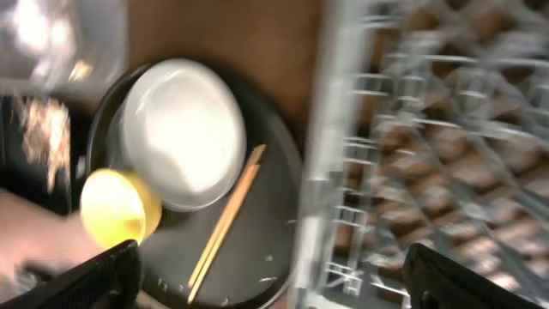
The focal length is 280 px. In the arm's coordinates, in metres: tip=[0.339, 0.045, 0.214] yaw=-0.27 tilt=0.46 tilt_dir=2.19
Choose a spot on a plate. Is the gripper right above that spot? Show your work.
Plate: at (184, 132)
Spot straight below the gripper: (346, 161)
Offset right in the picture ~ -0.213 m
Offset up in the picture ~ 0.023 m
Picture right, in the arm's axes = (cos(yaw), sin(yaw)) = (cos(-0.27), sin(-0.27)) = (0.964, -0.267)
Picture up, in the arm's axes = (-sin(yaw), cos(yaw)) = (0.267, 0.964)
Move = offset right * picture right + offset up * picture up = -0.213 * (0.964, -0.267) + 0.023 * (0.267, 0.964) = (-0.199, 0.079) m
Target = tip + move = (0.339, 0.045) + (-0.199, 0.079) = (0.140, 0.124) m
Length of the move = sqrt((-0.199)**2 + 0.079**2) = 0.214 m
Lined up (within 0.02 m)? 0.214 >= 0.02, so no
